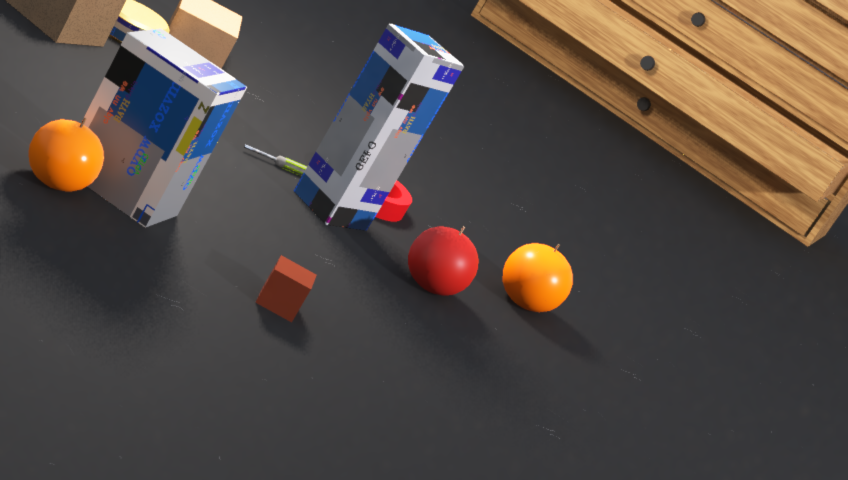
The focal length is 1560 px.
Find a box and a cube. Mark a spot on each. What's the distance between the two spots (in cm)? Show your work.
Box: at (206, 29), depth ~ 197.8 cm
Cube: at (286, 288), depth ~ 147.4 cm
Gap in the image plane ~ 34.4 cm
Depth gap = 197.8 - 147.4 = 50.4 cm
Straight-line distance = sqrt(gap in the image plane**2 + depth gap**2) = sqrt(34.4**2 + 50.4**2) = 61.0 cm
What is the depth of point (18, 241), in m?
1.34
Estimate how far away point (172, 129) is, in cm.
146.6
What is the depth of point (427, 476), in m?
1.36
